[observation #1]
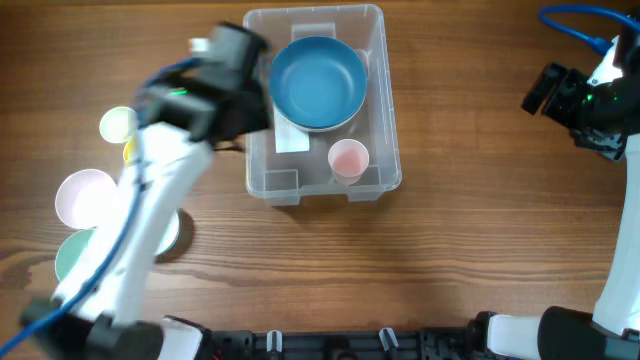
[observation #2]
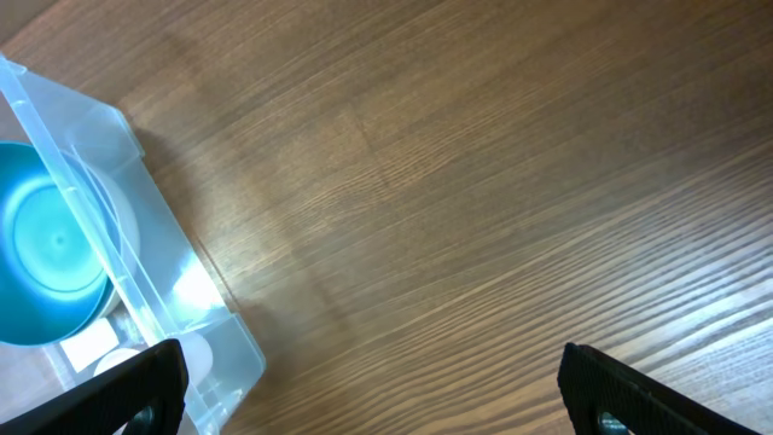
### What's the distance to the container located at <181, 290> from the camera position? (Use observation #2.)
375 mm

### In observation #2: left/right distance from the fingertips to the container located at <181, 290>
left 195 mm

